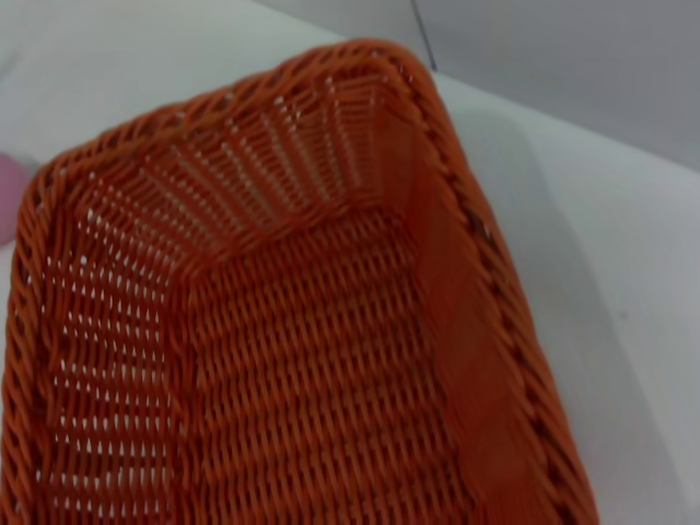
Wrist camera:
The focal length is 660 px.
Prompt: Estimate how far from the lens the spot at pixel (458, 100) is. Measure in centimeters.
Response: 39.7

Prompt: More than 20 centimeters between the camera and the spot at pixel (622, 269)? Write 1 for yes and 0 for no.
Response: 1

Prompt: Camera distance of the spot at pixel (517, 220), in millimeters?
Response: 350

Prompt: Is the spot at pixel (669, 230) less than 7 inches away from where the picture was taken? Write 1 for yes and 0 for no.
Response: 0

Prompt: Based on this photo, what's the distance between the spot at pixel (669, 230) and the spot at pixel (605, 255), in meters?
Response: 0.032

